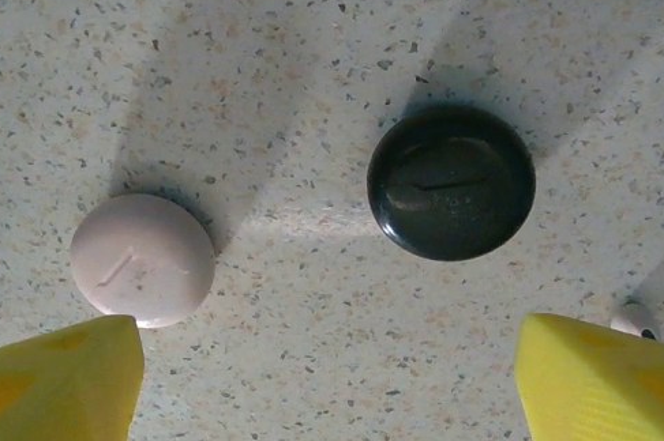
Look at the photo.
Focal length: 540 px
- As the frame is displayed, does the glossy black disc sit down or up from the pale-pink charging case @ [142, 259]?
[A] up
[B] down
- [A] up
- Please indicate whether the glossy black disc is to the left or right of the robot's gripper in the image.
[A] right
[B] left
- [A] right
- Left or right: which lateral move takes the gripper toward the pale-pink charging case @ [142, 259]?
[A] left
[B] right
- [A] left
